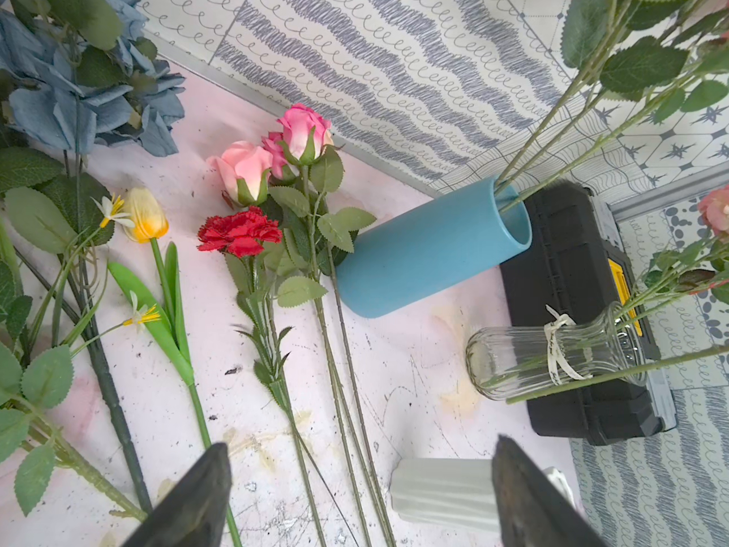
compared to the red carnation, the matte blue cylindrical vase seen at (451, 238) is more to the right in this shot.
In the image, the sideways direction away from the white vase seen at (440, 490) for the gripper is left.
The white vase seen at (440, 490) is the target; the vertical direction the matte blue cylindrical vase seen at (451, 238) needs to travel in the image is down.
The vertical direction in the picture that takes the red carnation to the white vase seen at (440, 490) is down.
